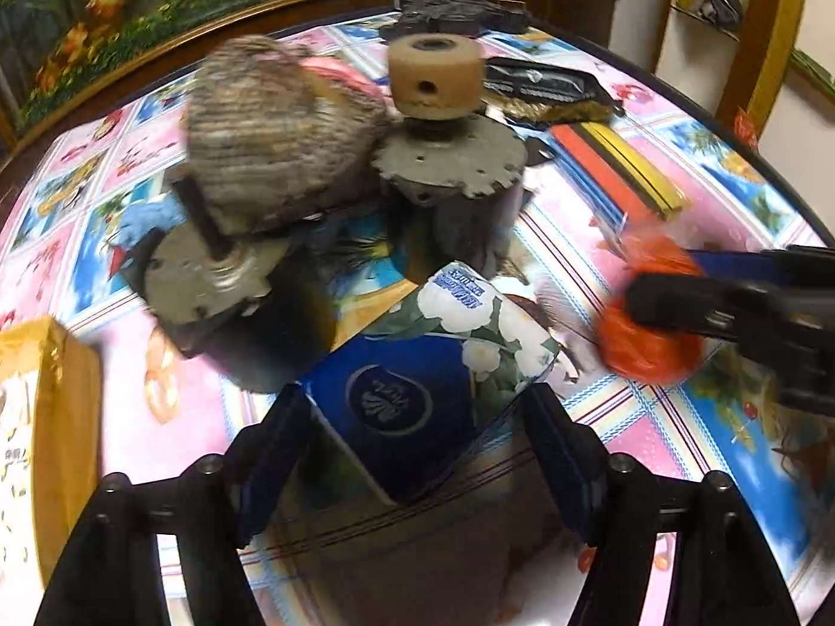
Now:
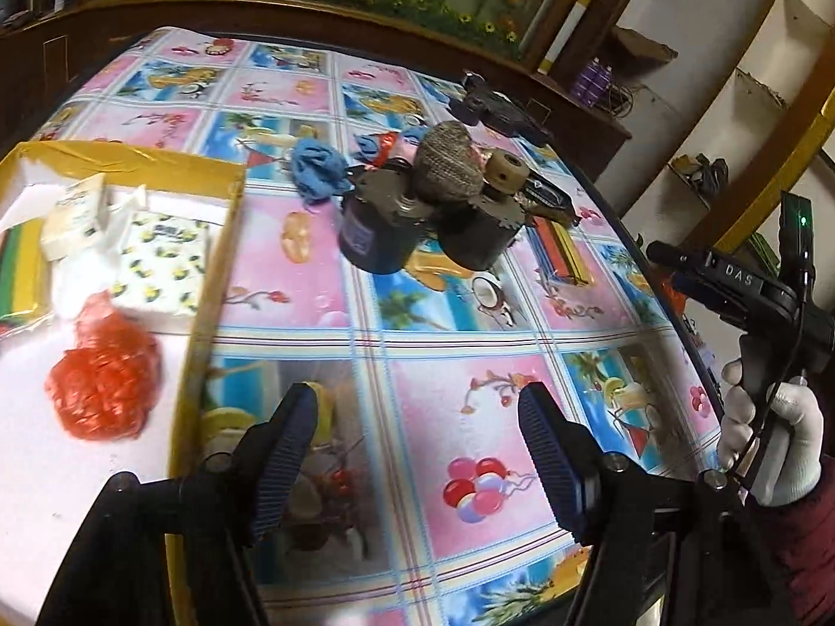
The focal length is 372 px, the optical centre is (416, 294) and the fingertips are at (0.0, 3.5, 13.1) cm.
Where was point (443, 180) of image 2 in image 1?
[235, 189]
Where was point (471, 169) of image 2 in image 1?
[290, 121]
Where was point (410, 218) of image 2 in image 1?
[227, 310]
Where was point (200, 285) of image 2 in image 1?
[31, 514]
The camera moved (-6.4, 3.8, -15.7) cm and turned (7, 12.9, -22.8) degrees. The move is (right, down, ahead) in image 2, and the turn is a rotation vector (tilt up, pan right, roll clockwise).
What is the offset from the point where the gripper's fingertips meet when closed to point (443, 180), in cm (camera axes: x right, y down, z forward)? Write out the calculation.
In image 1: (235, 189)
Lens distortion: significant, but it mostly cancels in the depth
With the camera's turn undone = (235, 189) rotated by (-7, -12.9, 22.8) degrees = (184, 141)
Disparity in x = 184 - 443 = -259 px
Pixels from centre = 184 - 416 = -232 px
Depth = (focal length × move right - pixels from centre × move ahead) / disparity = (372 × (-6.4) - (-232) × (-15.7)) / (-259) = (-2380.8 - 3642.4) / (-259) = -6023.2 / (-259) = 23.3 cm
Right of the camera ≈ 1.7 cm
Down from the camera ≈ -7.3 cm
From the fingertips = (right, down, depth) - fingertips = (1.7, -7.3, 23.3) - (0.0, 3.5, 13.1) = (1.7, -10.8, 10.2) cm
Would closing now pinch that exact spot? no
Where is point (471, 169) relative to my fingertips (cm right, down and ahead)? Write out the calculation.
In image 1: (290, 121)
Lens distortion: significant, but it mostly cancels in the depth
With the camera's turn undone = (290, 121) rotated by (-7, -12.9, 22.8) degrees = (274, 109)
Disparity in x = 274 - 471 = -197 px
Pixels from centre = 274 - 416 = -142 px
Depth = (focal length × move right - pixels from centre × move ahead) / disparity = (372 × (-6.4) - (-142) × (-15.7)) / (-197) = (-2380.8 - 2229.4) / (-197) = -4610.2 / (-197) = 23.4 cm
Right of the camera ≈ 3.6 cm
Down from the camera ≈ -8.2 cm
From the fingertips = (right, down, depth) - fingertips = (3.6, -8.2, 23.4) - (0.0, 3.5, 13.1) = (3.6, -11.7, 10.3) cm
Would closing now pinch that exact spot? no
